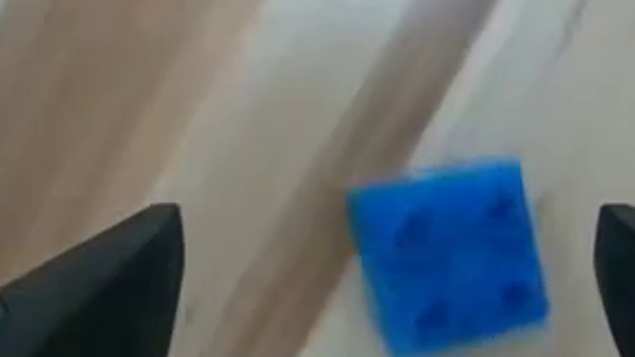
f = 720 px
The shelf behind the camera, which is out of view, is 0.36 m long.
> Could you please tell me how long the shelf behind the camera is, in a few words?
0.36 m long
> From the camera's point of view, is the small blue block near (448, 254) more than 7.1 cm away? (yes/no)
yes
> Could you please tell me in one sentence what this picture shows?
A blue block with four dark spots on its face lies on a streaky wooden surface, with the dark fingers of a gripper at the left and right edges.
> From this vantage point, how far off is the spot at (303, 56)?
~14.5 cm
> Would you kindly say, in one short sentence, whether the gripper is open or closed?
The gripper is open.
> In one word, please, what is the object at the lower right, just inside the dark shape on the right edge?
Block
> I want to know how far the spot at (464, 5) is from the camera.
~14.8 cm
